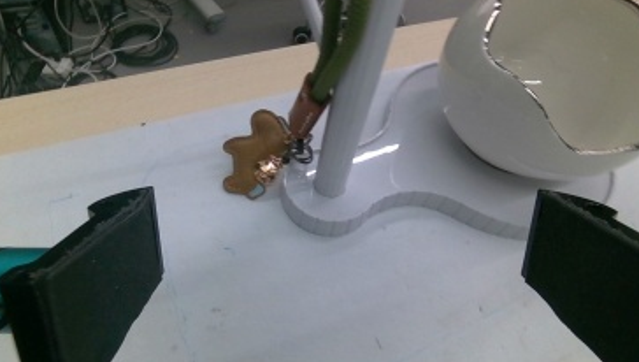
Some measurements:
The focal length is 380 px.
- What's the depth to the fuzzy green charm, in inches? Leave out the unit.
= Not visible
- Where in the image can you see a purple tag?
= No purple tag visible
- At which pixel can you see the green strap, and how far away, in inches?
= <334, 30>, 6.1 in
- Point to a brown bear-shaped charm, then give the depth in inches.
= <251, 160>, 9.5 in
